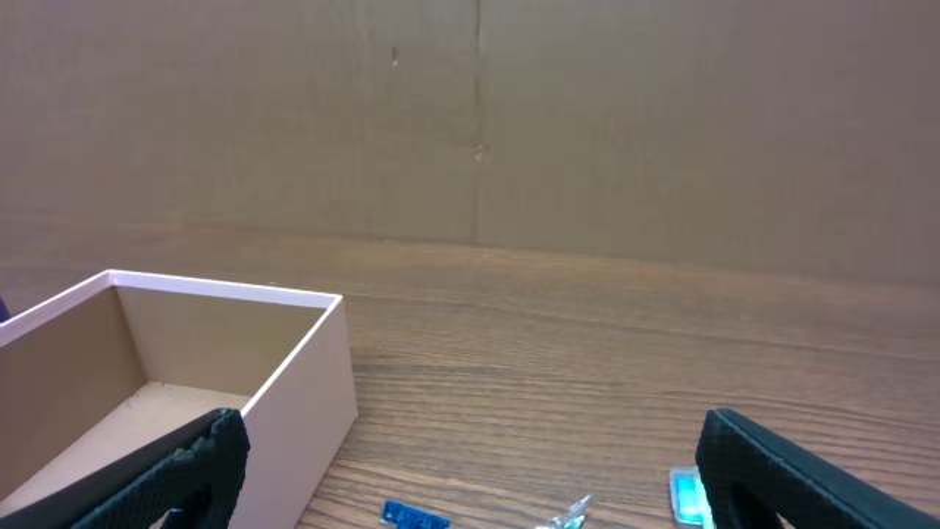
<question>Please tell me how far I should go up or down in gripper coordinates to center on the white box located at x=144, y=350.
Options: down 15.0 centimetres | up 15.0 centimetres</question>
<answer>down 15.0 centimetres</answer>
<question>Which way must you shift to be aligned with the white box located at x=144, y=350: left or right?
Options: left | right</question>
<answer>left</answer>
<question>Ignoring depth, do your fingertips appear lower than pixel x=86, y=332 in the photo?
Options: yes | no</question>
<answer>yes</answer>
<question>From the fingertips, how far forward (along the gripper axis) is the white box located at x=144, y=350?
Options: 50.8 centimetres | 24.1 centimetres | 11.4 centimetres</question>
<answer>24.1 centimetres</answer>
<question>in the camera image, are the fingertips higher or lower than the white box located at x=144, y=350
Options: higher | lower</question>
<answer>lower</answer>
